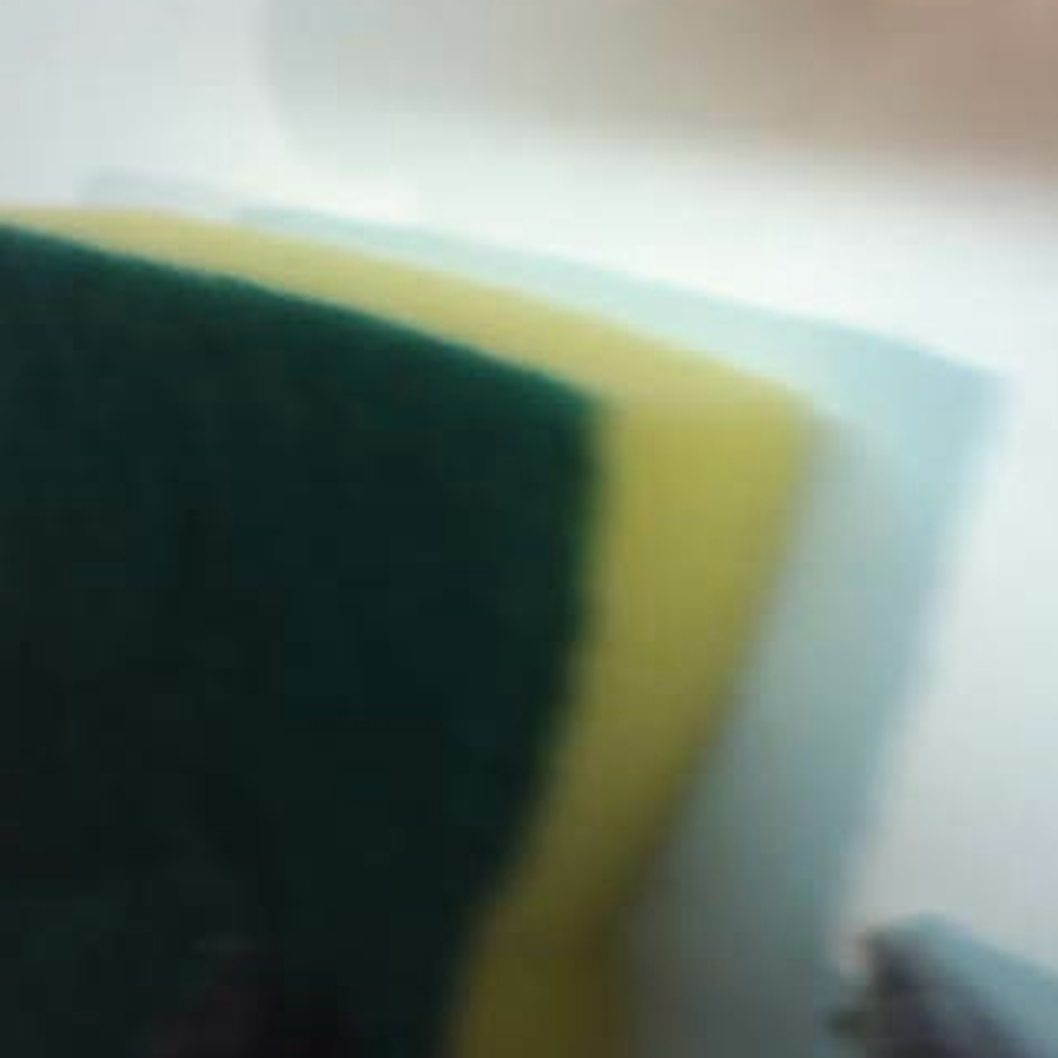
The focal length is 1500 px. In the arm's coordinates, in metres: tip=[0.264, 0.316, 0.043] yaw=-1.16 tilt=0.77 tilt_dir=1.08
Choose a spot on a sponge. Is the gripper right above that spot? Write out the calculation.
Sponge: at (315, 590)
Spot straight below the gripper: (712, 893)
Error right in the picture ≈ -0.022 m
Error up in the picture ≈ 0.022 m
Picture right, in the arm's axes = (cos(yaw), sin(yaw)) = (cos(-1.16), sin(-1.16)) = (0.399, -0.917)
Picture up, in the arm's axes = (-sin(yaw), cos(yaw)) = (0.917, 0.399)
Move = error right × picture right + error up × picture up = -0.022 × (0.399, -0.917) + 0.022 × (0.917, 0.399) = (0.011, 0.029) m
Goal = tip + move = (0.264, 0.316) + (0.011, 0.029) = (0.275, 0.345) m
Distance to move = √(0.011² + 0.029²) = 0.031 m
Lined up (within 0.02 m)? 0.031 ≥ 0.02, so no
